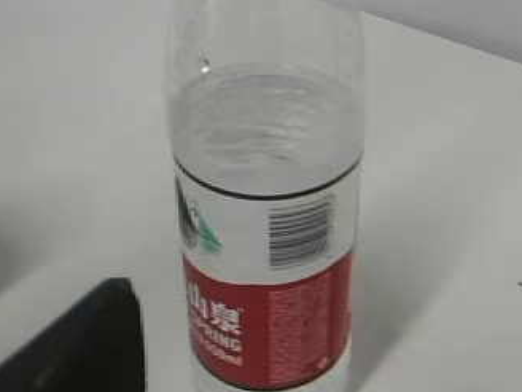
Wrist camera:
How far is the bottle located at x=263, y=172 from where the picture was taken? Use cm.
Its depth is about 22.6 cm.
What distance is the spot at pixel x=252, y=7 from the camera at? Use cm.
20.7 cm from the camera.
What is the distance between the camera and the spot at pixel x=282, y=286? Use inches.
Looks like 9.9 in.
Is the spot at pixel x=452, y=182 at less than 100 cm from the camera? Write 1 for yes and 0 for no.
1
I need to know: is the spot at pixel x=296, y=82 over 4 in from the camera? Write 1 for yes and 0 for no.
1
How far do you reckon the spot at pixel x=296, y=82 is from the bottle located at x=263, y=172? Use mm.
Best guess: 28 mm.
